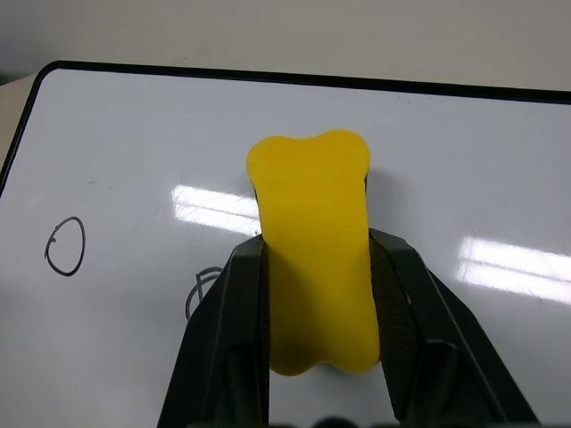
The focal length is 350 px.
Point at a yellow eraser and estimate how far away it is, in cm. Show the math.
Location: (313, 267)
Edges: (307, 139), (318, 363)
Size in the image = sqrt((318 - 307)^2 + (363 - 139)^2) = 224 px
True size: about 6.1 cm
Distance = focal length * true size / size in the image = 350 * 6.1 / 224 = 9.5 cm
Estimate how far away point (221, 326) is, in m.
0.06
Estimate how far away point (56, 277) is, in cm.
15.0
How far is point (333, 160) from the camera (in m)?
0.10
